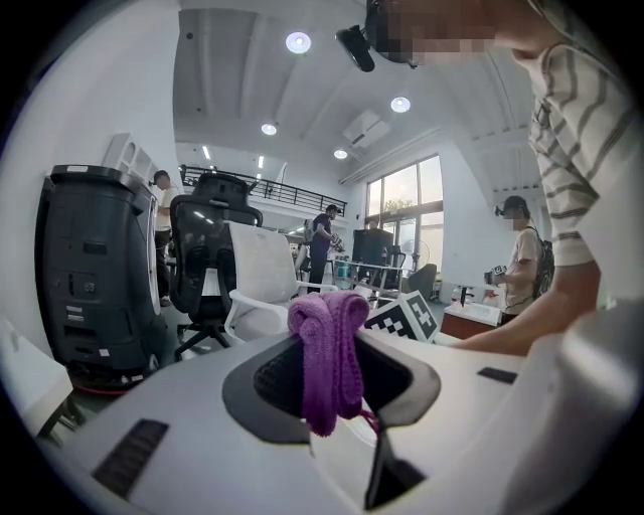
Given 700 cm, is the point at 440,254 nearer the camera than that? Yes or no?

yes

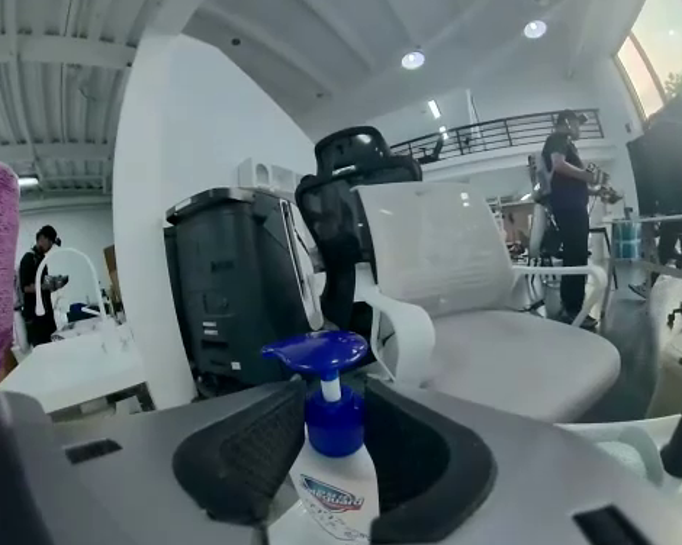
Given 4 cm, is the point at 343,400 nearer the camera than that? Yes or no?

no

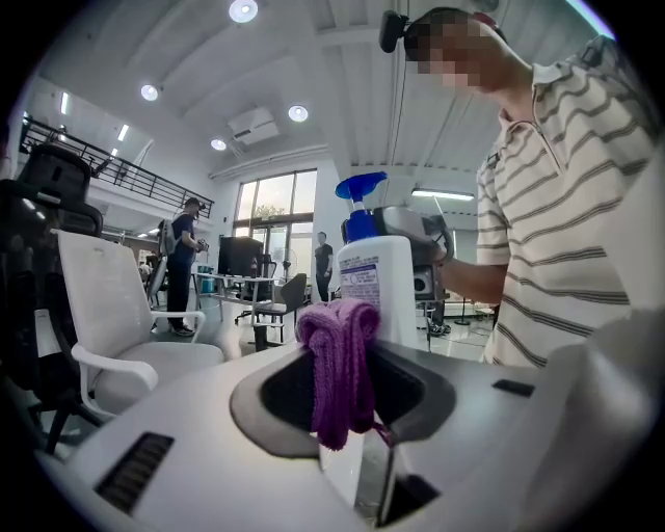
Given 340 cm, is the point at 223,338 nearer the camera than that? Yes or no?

yes

